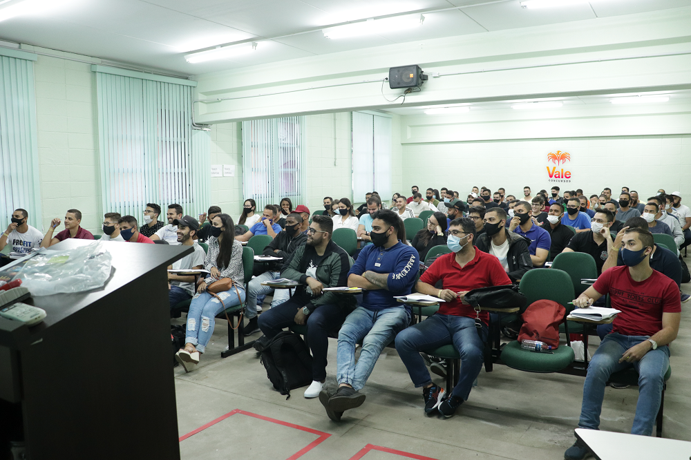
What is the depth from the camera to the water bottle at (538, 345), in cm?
335.2
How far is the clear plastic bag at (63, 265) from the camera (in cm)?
157.8
